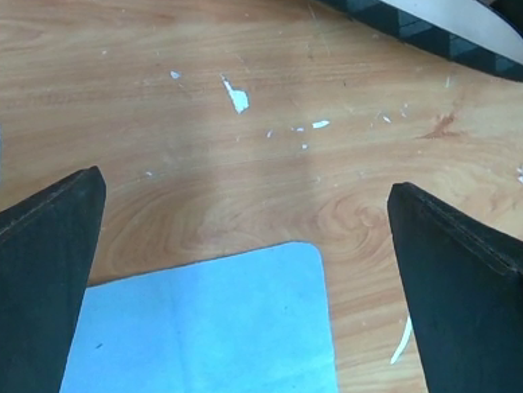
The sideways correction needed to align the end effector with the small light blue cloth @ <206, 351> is 1.4 centimetres to the left.
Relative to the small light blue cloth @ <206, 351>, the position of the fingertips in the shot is higher.
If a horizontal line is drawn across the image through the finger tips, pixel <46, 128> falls above it.
